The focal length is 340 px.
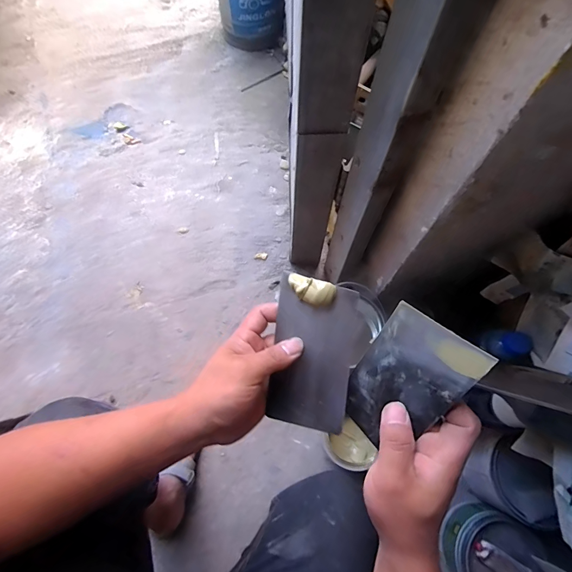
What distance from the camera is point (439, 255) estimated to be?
0.601m

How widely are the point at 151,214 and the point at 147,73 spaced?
0.798 m

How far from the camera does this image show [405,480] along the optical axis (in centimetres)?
24.8

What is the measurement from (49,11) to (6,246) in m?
1.465

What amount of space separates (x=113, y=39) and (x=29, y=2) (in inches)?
22.20

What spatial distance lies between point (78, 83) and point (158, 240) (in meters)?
1.021

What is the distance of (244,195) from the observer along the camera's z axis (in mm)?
1100

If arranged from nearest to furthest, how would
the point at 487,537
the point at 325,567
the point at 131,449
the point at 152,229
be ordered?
the point at 131,449 < the point at 325,567 < the point at 487,537 < the point at 152,229

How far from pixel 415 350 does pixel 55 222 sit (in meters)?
1.189

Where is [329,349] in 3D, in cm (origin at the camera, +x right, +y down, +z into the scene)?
(4.0, 5.8, 31.3)

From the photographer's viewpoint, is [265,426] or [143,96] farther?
[143,96]

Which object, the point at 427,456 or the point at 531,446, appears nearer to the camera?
the point at 427,456

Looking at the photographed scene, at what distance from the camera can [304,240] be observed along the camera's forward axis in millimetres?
802

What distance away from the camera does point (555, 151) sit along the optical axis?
36.4 centimetres

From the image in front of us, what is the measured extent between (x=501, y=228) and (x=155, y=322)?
0.773 m

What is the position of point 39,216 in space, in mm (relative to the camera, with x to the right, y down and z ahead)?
(-793, -224, 1105)

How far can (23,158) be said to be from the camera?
1274 mm

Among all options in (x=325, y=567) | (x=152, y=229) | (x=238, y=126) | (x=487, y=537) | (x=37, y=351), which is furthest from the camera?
(x=238, y=126)

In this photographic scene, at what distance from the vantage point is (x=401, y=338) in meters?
0.272

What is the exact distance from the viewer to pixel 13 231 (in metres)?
1.066

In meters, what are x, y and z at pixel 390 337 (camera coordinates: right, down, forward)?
(0.085, 0.042, 0.279)

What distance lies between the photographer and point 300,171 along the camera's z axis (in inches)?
23.09

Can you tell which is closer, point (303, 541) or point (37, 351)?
point (303, 541)
